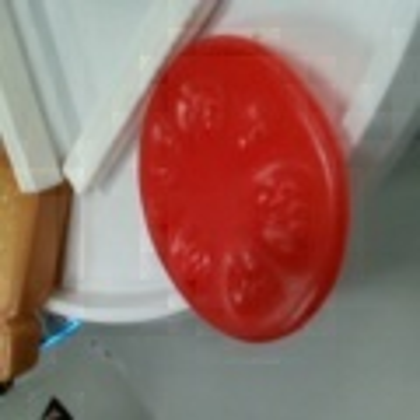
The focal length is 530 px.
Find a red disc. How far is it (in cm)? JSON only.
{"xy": [243, 173], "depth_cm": 11.5}
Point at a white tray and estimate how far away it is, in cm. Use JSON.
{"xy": [75, 47], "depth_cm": 15.2}
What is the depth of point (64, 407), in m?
0.413
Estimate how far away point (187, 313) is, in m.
0.152
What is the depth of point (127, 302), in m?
0.169
